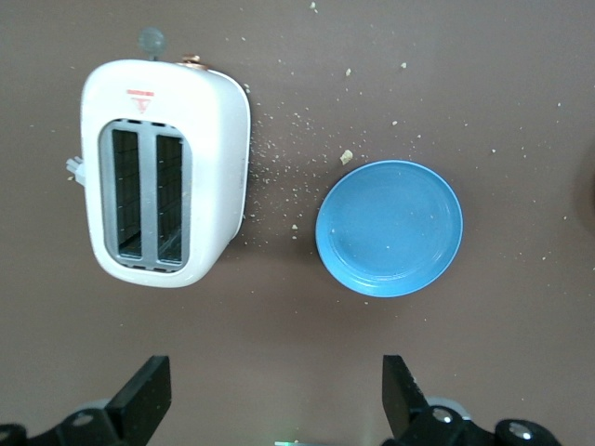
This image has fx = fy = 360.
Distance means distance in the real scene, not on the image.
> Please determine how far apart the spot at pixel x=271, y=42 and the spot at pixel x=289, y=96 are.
I get 66 millimetres.
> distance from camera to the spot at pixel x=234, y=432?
The depth is 656 millimetres.
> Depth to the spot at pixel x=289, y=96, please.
Estimated at 460 millimetres.
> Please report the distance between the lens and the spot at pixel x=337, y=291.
About 549 millimetres.
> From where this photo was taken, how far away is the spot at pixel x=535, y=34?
The camera is 425 millimetres from the spot at pixel x=535, y=34.
